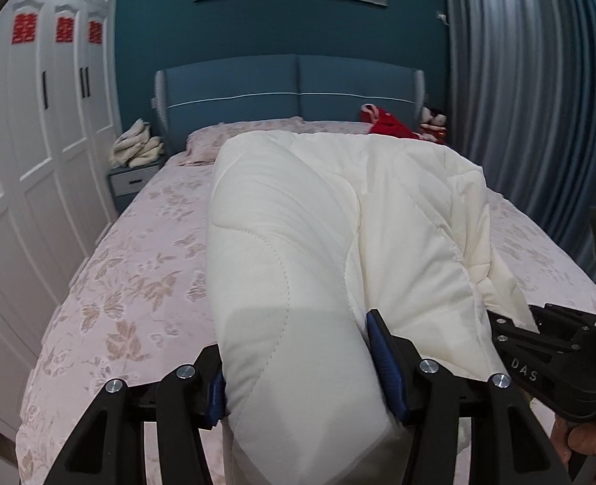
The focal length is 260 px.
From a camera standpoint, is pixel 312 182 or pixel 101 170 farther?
pixel 101 170

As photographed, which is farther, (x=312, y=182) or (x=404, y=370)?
(x=312, y=182)

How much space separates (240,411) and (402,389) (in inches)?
2.07

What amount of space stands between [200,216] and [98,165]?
1276 mm

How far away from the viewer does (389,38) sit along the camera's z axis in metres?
1.44

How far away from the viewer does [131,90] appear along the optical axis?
1.43 meters

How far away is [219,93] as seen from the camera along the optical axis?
144.4 centimetres

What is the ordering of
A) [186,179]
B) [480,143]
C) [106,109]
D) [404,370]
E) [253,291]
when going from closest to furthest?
[404,370] < [253,291] < [186,179] < [106,109] < [480,143]

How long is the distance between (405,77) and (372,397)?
7.018 feet

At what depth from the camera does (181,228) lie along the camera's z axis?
2.510 feet

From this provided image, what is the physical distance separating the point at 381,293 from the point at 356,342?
38mm

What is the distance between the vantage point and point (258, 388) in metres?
0.07

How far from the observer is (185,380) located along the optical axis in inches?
2.68

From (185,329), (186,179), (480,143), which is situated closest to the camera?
(185,329)

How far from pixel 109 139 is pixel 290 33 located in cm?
151.1

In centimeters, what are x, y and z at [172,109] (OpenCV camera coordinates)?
(-84.7, -89.8, 143.2)

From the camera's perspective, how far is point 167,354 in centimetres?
40.7

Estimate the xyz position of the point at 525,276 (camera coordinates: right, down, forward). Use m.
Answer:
(0.680, 0.095, 0.548)

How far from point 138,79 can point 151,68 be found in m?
0.13

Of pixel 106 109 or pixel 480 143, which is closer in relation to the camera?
pixel 106 109

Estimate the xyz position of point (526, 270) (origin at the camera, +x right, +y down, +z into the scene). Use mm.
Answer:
(704, 80, 568)

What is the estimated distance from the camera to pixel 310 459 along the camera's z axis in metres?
0.06

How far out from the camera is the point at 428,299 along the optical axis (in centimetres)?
11.5
